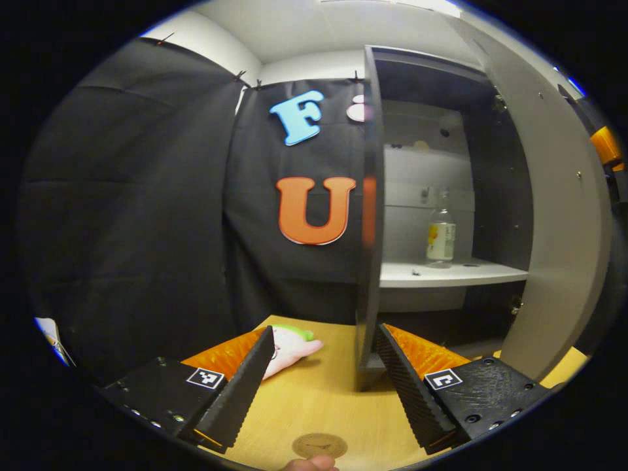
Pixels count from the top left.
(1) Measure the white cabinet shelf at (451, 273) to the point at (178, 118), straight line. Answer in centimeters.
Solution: It comes to 97.2 cm.
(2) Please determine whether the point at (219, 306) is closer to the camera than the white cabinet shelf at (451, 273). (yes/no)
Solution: no
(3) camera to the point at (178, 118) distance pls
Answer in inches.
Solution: It's 21.1 in away.
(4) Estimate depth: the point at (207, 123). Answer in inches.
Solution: About 26.0 in from the camera.
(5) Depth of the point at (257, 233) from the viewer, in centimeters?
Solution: Its depth is about 78.9 cm.
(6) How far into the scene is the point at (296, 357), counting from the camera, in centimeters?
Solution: About 41.6 cm.
